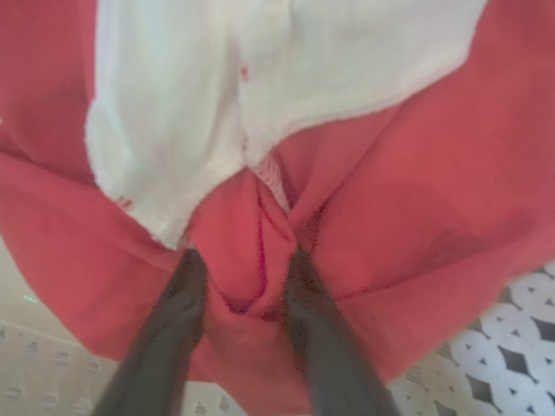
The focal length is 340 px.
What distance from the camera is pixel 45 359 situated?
137 mm

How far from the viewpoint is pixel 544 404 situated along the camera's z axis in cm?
9.2

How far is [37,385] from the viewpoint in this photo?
13.0 centimetres

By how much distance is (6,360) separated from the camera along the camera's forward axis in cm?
12.7
